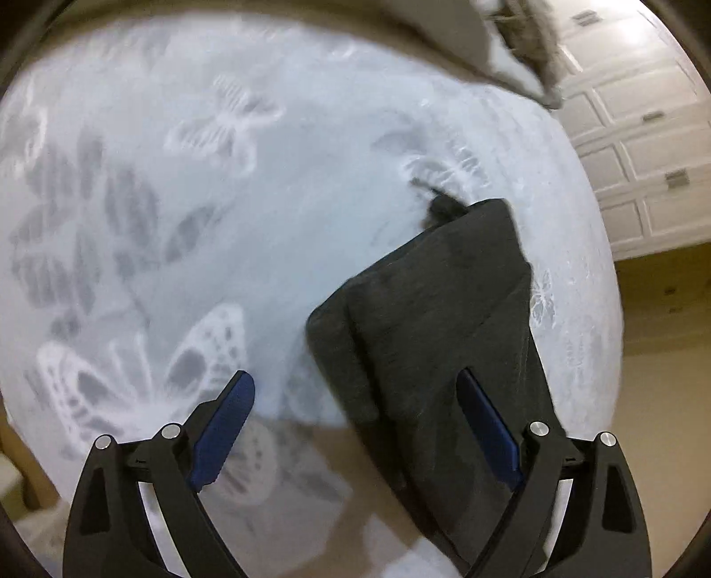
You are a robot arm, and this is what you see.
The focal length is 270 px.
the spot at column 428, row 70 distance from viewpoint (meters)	0.235
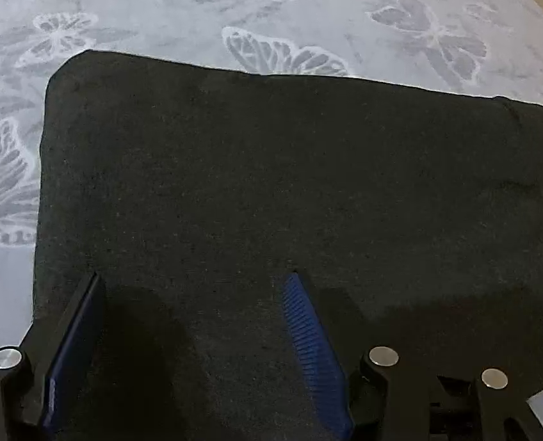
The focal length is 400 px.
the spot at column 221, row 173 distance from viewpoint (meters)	0.172
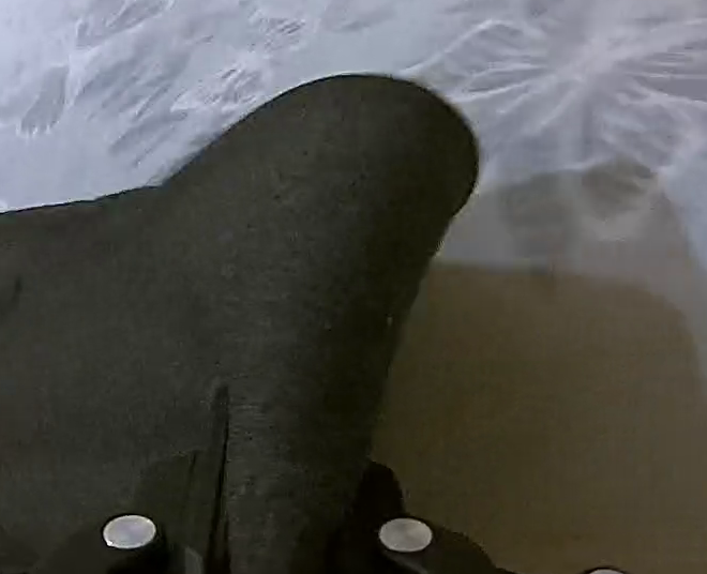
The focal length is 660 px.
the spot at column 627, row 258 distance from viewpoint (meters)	0.185
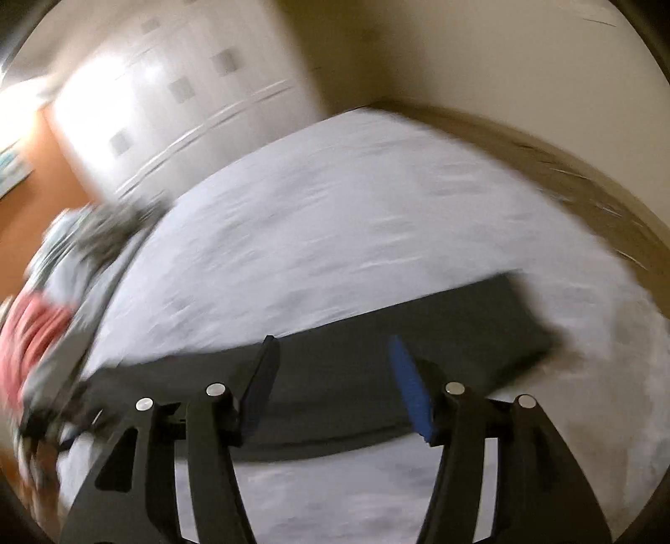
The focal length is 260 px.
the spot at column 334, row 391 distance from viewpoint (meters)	0.231
